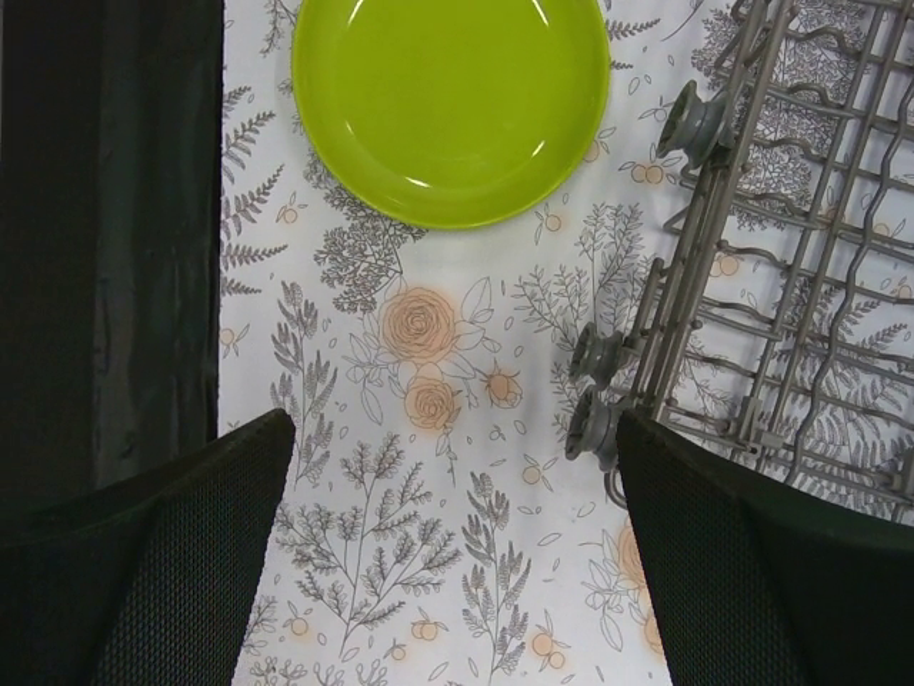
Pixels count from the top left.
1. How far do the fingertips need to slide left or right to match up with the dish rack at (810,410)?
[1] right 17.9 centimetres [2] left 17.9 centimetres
[1]
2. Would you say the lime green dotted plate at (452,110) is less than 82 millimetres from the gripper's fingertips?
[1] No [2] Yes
[1]
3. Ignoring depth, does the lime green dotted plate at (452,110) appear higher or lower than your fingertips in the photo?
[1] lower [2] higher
[2]
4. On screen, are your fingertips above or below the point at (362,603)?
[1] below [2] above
[2]
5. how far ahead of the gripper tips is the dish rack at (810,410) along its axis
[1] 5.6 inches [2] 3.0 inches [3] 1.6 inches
[2]
